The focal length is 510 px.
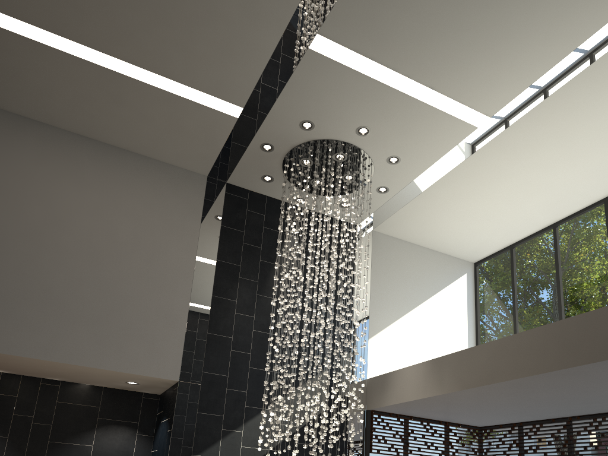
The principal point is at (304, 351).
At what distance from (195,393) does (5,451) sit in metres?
2.67

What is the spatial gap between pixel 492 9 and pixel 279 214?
13.3 feet

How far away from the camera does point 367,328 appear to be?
835cm

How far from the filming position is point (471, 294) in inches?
376

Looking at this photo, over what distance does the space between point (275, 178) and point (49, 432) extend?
4.87 m

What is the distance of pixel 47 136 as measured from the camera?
674 centimetres

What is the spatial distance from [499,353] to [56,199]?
5.80 meters

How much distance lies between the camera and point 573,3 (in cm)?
466

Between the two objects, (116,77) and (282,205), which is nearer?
(116,77)

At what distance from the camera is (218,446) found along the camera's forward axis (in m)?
6.85

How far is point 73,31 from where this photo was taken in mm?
5342

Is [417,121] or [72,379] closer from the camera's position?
[417,121]

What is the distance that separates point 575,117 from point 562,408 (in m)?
3.59

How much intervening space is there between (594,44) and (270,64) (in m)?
3.28

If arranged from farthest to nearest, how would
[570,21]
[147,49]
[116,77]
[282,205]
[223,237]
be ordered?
[223,237] > [282,205] > [116,77] > [147,49] > [570,21]

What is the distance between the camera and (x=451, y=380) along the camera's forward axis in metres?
6.33

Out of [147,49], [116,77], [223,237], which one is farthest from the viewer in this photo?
[223,237]

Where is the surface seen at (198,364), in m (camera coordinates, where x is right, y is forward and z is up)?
(-1.44, 6.96, -0.19)

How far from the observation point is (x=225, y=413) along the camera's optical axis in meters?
6.99

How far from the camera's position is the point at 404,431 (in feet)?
26.9

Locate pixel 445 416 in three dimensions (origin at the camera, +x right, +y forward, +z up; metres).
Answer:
(2.21, 8.03, -1.03)

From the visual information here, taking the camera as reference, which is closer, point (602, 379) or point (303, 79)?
point (602, 379)

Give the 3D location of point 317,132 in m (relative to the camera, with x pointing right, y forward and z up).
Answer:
(0.18, 6.56, 2.80)
